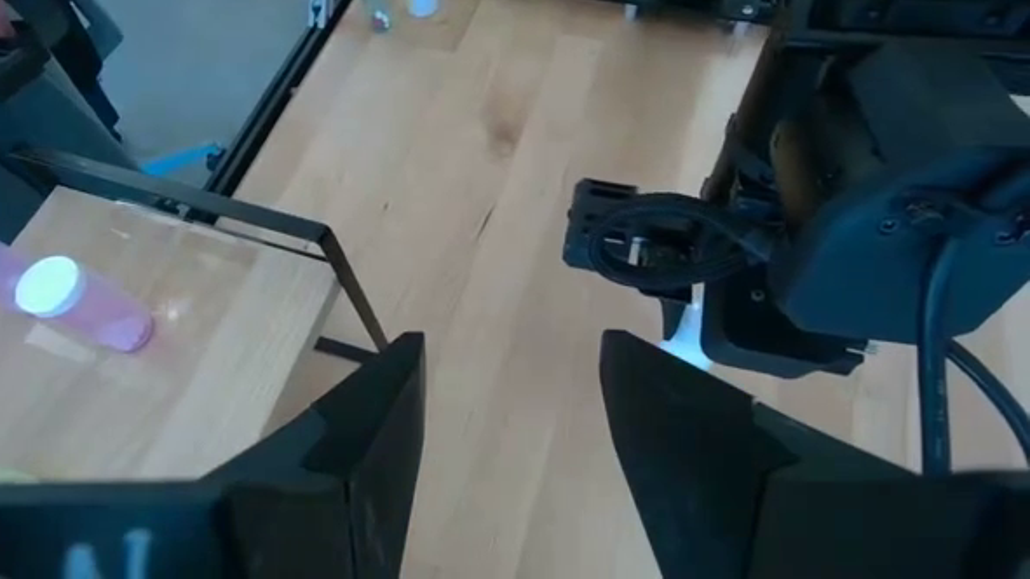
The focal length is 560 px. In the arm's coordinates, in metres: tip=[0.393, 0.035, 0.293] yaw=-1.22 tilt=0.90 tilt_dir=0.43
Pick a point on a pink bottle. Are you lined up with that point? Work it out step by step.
Pink bottle: at (63, 293)
Going straight down, the gripper lands at: (530, 518)
Gap right in the image ≈ -0.196 m
Gap up in the image ≈ 0.067 m
Image right, in the arm's axes = (cos(yaw), sin(yaw)) = (cos(-1.22), sin(-1.22)) = (0.344, -0.939)
Image up, in the arm's axes = (-sin(yaw), cos(yaw)) = (0.939, 0.344)
Move = gap right × image right + gap up × image up = -0.196 × (0.344, -0.939) + 0.067 × (0.939, 0.344) = (-0.005, 0.207) m
Target = tip + move = (0.393, 0.035) + (-0.005, 0.207) = (0.388, 0.242) m
Length of the move = √((-0.005)² + 0.207²) = 0.207 m
Lined up (within 0.02 m)? 0.207 ≥ 0.02, so no
